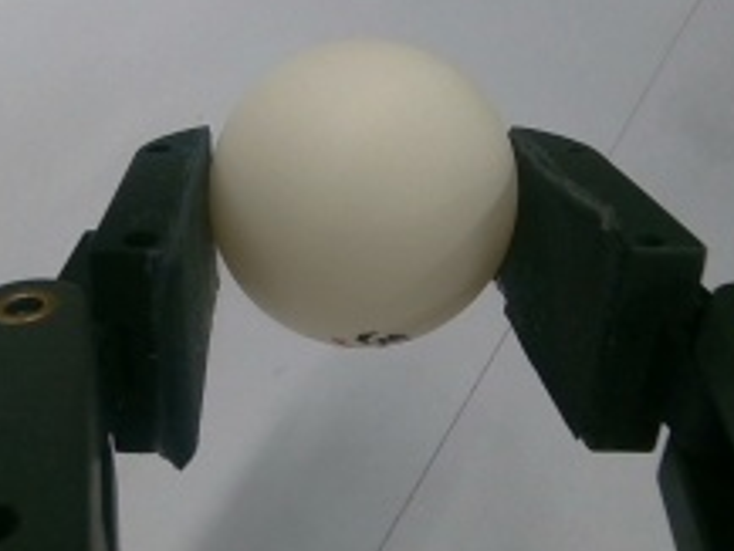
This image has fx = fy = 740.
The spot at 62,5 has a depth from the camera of 22.1 centimetres.
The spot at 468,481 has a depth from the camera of 17.2 centimetres.
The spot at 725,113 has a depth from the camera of 26.4 centimetres.
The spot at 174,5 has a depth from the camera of 23.2 centimetres.
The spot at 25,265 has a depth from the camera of 17.4 centimetres.
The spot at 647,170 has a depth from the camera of 24.0 centimetres.
